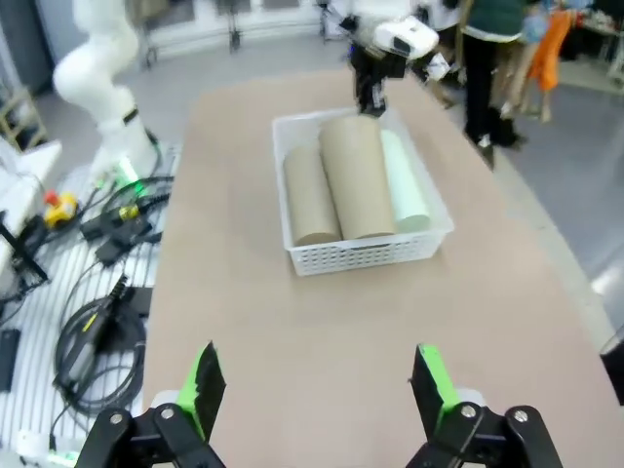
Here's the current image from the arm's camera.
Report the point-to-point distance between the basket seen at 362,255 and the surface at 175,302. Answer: 25.6 cm
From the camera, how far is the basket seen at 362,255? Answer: 44.8 cm
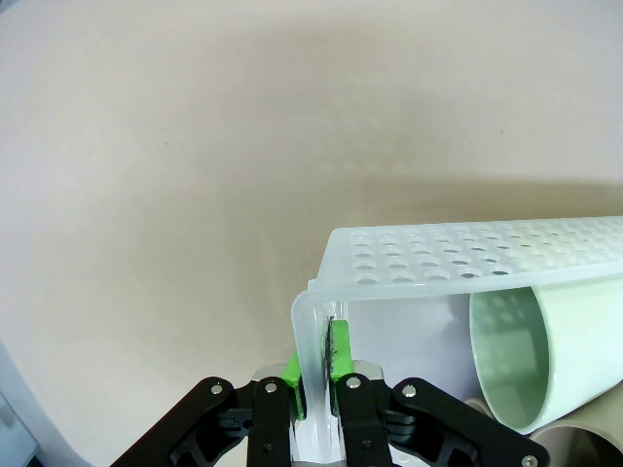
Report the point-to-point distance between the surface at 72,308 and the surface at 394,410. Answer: 28.2 cm
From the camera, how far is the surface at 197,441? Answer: 8.2 cm
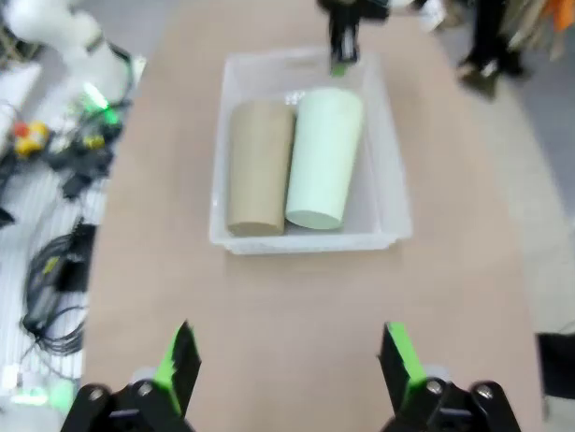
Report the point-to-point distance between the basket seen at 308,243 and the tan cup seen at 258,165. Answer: 10.0 cm
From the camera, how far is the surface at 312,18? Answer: 62.7 cm
